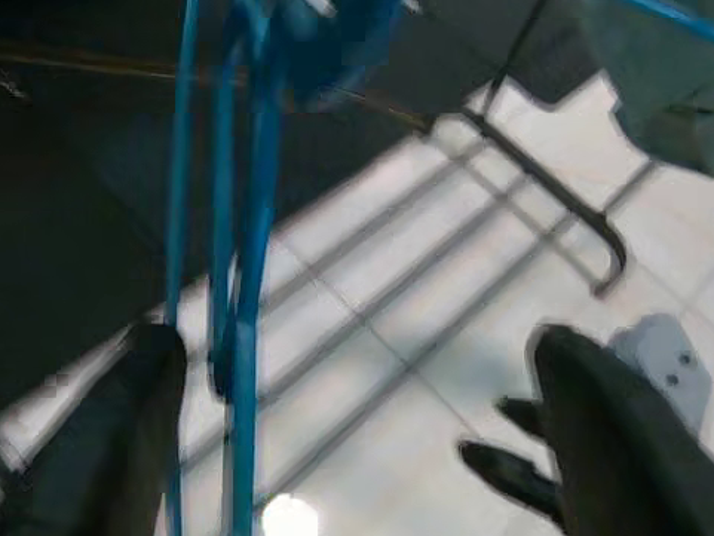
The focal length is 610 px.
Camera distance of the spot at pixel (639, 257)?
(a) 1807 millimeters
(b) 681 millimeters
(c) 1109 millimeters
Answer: (c) 1109 millimeters
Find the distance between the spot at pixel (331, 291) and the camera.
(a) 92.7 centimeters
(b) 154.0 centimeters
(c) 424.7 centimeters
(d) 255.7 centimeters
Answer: (a) 92.7 centimeters
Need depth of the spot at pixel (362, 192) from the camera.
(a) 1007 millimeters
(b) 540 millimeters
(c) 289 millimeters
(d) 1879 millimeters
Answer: (a) 1007 millimeters
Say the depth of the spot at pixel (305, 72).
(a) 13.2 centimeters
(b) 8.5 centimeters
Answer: (b) 8.5 centimeters
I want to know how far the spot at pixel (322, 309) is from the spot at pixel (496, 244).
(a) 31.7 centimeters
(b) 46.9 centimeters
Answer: (a) 31.7 centimeters
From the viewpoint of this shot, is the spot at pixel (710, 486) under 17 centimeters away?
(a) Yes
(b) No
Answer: (a) Yes
